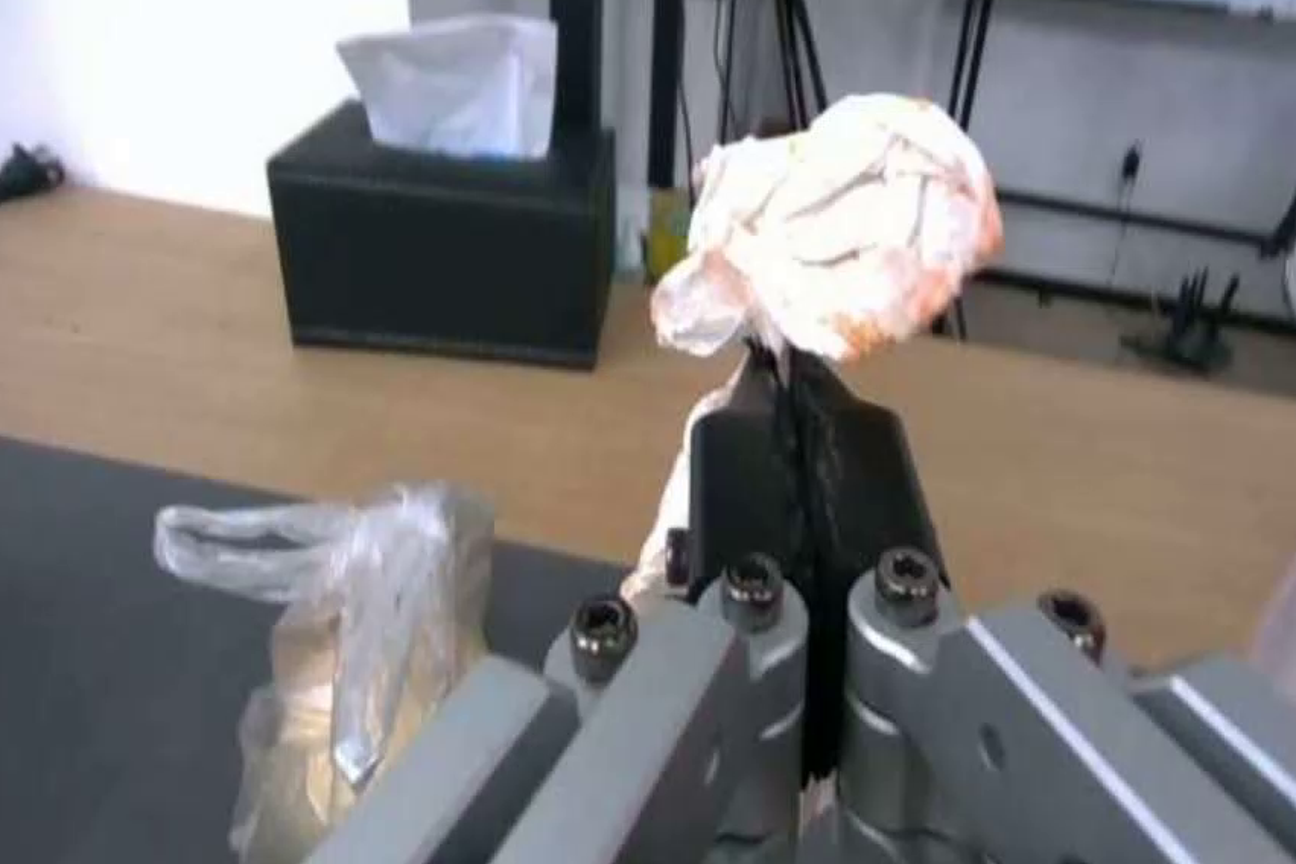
Q: What's the end-to-end length of the white tissue seen at (463,87)?
A: 12.4 cm.
